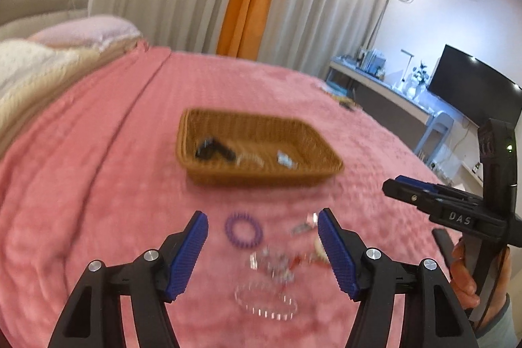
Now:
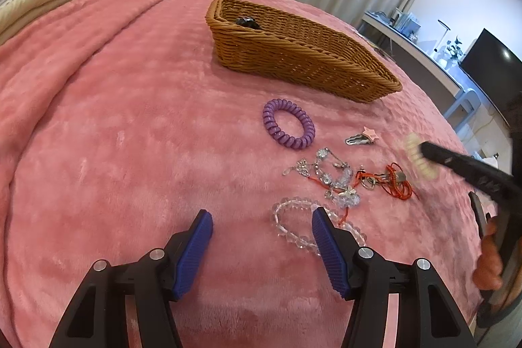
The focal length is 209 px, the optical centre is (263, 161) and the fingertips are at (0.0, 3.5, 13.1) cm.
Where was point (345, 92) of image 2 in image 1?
[294, 185]
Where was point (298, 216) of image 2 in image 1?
[250, 292]
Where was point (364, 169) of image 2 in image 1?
[301, 254]
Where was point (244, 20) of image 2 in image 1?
[205, 144]
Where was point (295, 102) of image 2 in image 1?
[249, 210]
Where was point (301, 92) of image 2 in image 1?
[255, 196]
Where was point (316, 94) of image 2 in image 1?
[268, 193]
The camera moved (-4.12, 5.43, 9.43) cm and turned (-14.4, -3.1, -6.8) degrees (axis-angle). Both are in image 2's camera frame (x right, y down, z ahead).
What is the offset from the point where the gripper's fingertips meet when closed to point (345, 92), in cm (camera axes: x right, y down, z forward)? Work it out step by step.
Match in image 1: (294, 185)
Lens distortion: too large to triangulate
Depth ≈ 26.7 cm
Right of the camera ≈ 11.7 cm
Down from the camera ≈ -9.7 cm
Offset = (right, down, depth) - fingertips = (11.7, -9.7, 26.7) - (0.0, 3.5, 13.1) = (11.7, -13.2, 13.6) cm
Between the fingers? no
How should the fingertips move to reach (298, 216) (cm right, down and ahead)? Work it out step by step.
Match in image 1: (250, 292)
Lens distortion: too large to triangulate
Depth ≈ 13.5 cm
Right of the camera ≈ 2.4 cm
Down from the camera ≈ 3.7 cm
Offset = (right, down, depth) - fingertips = (2.4, 3.7, 13.5) - (0.0, 3.5, 13.1) = (2.4, 0.2, 0.4) cm
Between the fingers? maybe
